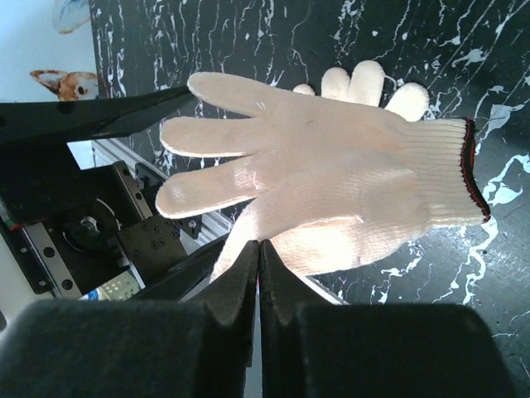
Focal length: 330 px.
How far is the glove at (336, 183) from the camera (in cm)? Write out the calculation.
Actual size ~ 17.2 cm
Edges: (180, 174), (480, 193)
Size in pixels = sqrt((480 - 180)**2 + (193 - 174)**2) = 301 px
Depth = focal length * actual size / size in pixels = 330 * 17.2 / 301 = 18.9 cm
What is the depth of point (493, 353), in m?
0.031
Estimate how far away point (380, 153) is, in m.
0.193
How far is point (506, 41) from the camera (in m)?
0.226
